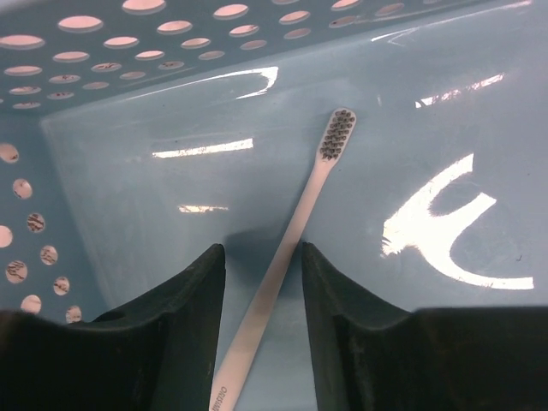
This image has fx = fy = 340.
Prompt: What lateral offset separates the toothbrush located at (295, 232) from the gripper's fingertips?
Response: 1.4 centimeters to the right

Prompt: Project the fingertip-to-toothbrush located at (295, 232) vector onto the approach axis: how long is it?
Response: around 0.7 centimeters

